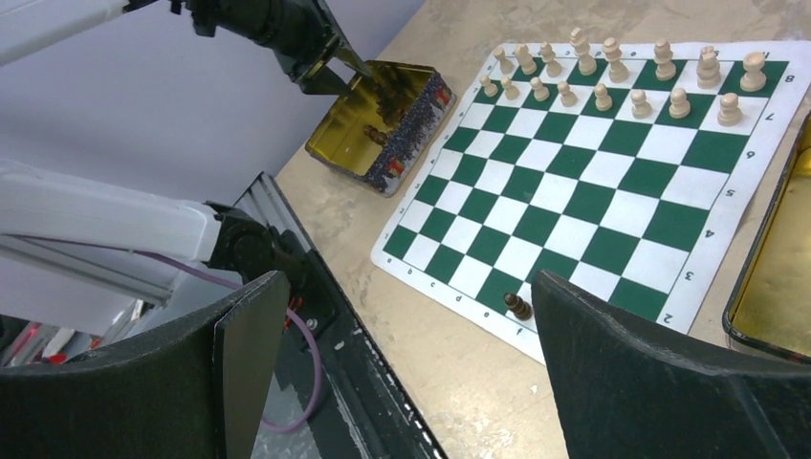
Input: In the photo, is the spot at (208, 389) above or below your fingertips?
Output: below
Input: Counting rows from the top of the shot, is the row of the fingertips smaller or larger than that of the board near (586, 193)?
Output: larger
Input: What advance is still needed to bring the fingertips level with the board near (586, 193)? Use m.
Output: ~0.192 meters
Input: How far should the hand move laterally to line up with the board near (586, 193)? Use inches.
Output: right by 6.5 inches
